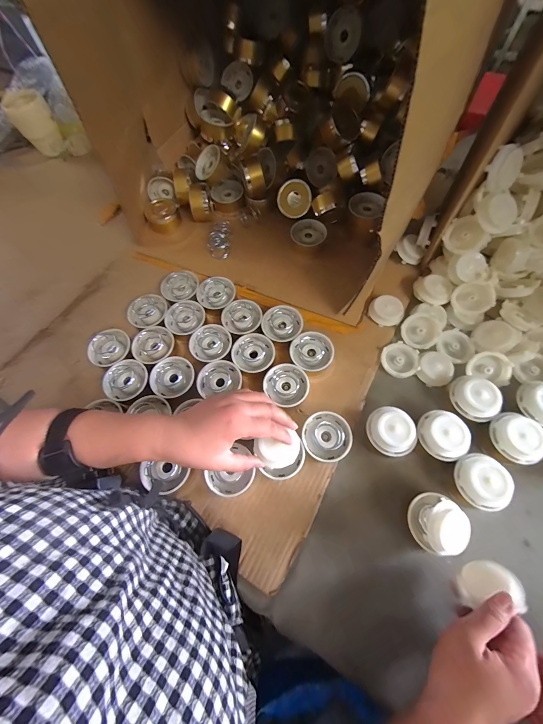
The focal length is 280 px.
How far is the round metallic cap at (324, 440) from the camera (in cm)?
40.4
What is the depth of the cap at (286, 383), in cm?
43.5
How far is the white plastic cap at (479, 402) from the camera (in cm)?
39.8
